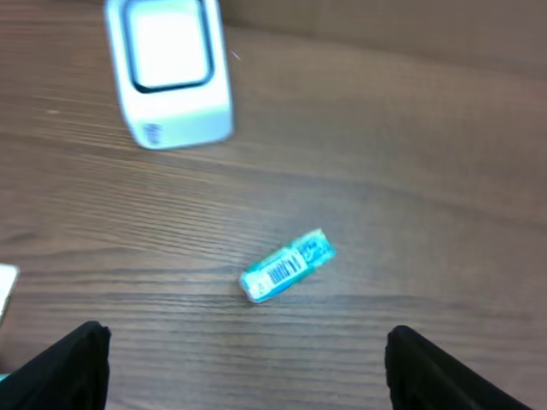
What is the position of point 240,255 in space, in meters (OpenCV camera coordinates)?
(-0.030, 0.045, 0.345)

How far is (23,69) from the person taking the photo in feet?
1.263

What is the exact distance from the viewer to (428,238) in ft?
1.180

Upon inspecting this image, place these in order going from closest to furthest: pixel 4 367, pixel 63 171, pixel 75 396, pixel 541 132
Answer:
pixel 75 396 < pixel 4 367 < pixel 63 171 < pixel 541 132

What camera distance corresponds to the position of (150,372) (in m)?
0.314

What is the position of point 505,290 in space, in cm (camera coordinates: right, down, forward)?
(20.6, 7.6, 35.1)

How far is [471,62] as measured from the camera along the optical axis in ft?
1.366

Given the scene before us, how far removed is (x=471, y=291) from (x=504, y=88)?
21.7cm

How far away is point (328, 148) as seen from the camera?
37.9 cm

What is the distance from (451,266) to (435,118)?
148 millimetres

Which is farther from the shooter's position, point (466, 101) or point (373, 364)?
point (466, 101)

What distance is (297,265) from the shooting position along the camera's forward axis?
29.4cm

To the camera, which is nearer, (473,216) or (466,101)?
(473,216)

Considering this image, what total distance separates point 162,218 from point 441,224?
0.844 ft

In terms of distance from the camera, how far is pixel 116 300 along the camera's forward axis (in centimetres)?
32.8

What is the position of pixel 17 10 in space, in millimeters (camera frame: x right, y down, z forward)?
(-280, -213, 406)

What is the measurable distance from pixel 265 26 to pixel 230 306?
0.293m

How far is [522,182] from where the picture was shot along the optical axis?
1.248ft

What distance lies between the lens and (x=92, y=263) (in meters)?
0.334

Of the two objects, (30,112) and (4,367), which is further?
(30,112)

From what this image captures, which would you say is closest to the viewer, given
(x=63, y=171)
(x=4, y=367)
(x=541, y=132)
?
(x=4, y=367)

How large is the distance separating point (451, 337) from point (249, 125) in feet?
0.866

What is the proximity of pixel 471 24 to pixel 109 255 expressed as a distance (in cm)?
44.9
